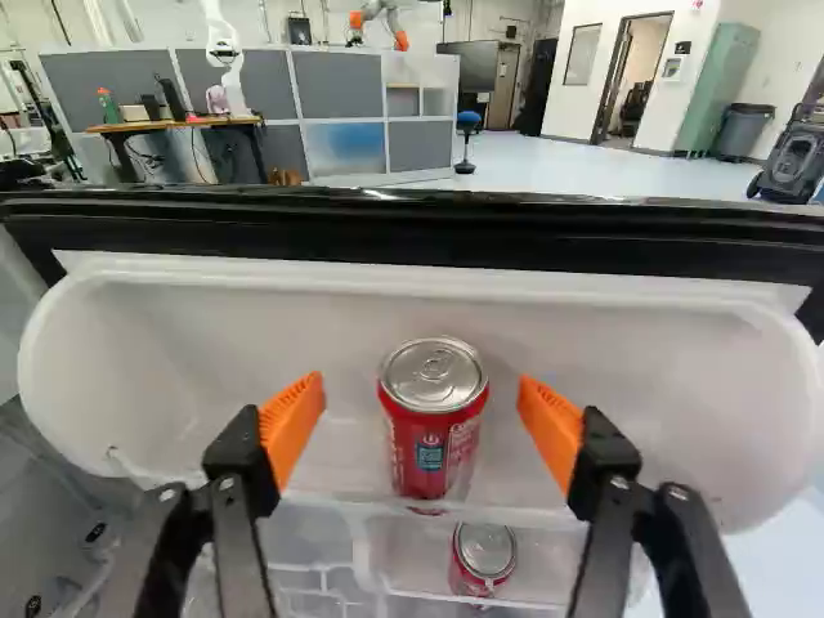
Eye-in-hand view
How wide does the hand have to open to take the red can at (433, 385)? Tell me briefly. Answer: The red can at (433, 385): about 1.7 inches.
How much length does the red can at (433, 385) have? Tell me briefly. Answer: It measures roughly 3.6 inches.
